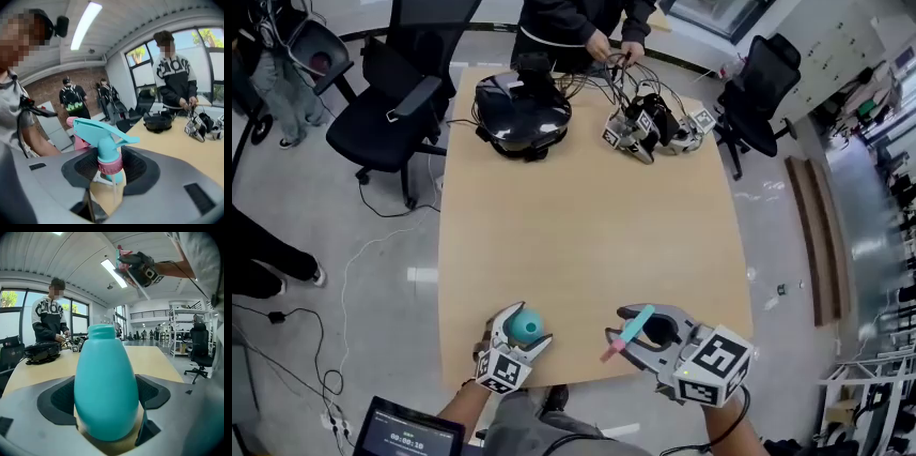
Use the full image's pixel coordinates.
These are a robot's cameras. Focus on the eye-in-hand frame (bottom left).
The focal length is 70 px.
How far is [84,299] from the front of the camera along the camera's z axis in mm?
2381

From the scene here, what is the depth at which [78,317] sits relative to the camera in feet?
8.14

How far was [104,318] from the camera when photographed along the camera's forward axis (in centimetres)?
287.5

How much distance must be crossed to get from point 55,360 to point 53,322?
59.6cm

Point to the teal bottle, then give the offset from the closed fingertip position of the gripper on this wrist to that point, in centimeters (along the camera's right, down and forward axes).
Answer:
(105, 384), offset (-0.7, 0.3, -2.9)

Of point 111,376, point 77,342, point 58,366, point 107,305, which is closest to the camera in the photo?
point 111,376

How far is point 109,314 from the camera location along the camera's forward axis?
4031 mm

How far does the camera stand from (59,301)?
1730 millimetres

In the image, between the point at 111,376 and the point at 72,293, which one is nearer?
the point at 111,376

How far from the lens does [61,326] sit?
2.537 ft

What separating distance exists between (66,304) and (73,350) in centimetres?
257.6

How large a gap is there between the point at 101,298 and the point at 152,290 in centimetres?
246.6

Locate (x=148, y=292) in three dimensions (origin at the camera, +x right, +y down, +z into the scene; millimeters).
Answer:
(1746, -2351, 2392)

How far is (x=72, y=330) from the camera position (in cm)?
227.3

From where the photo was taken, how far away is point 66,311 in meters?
2.01

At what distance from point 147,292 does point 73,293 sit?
3124 mm

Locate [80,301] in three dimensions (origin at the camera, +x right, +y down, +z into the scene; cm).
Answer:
(-138.3, -191.8, 243.3)

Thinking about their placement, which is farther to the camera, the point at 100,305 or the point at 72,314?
the point at 100,305
